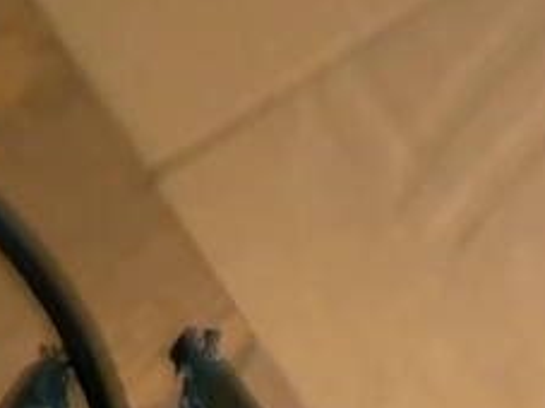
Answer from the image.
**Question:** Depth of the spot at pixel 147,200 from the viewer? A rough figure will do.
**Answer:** ~19 in

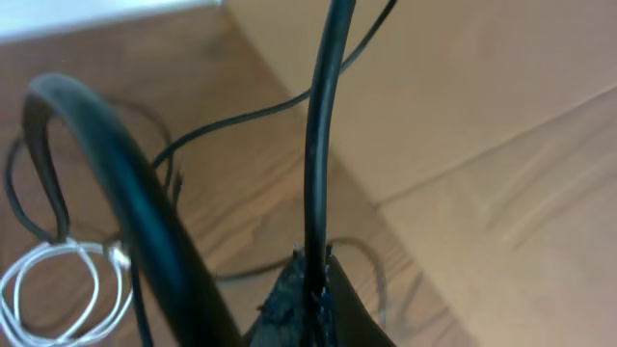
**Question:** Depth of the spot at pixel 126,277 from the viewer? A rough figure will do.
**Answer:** ~12 in

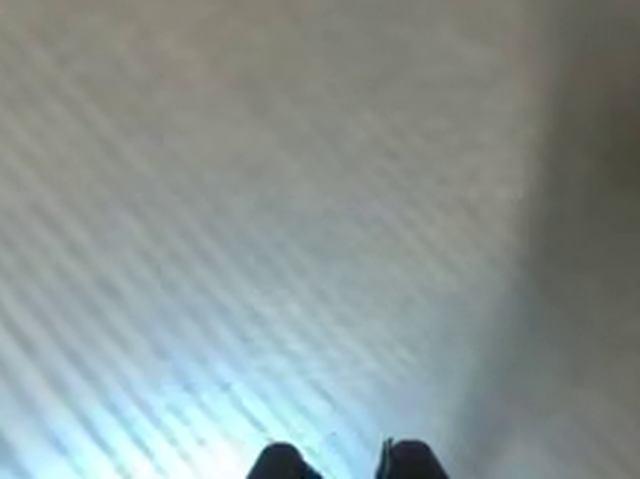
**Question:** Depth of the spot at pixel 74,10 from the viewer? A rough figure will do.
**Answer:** ~10 in

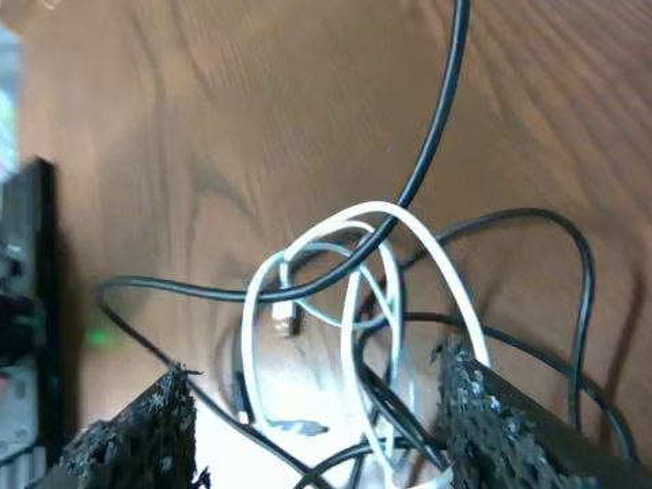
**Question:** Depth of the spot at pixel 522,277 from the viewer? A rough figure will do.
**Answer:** ~10 in

